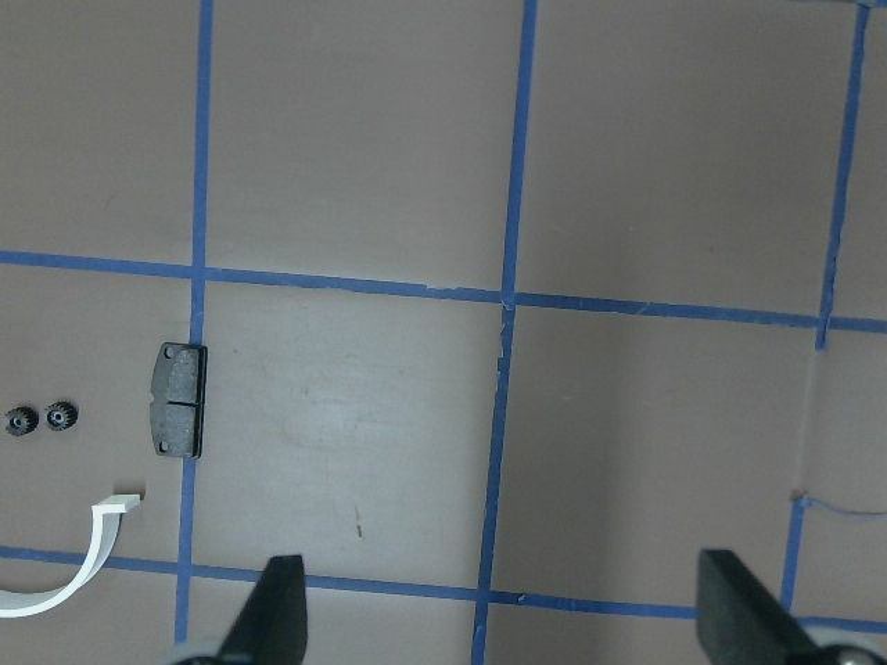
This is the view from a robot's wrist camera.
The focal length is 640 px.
How far should the jaws open to grab the block? [meters]
0.042 m
Longest visible extent of the block? [meters]
0.088 m
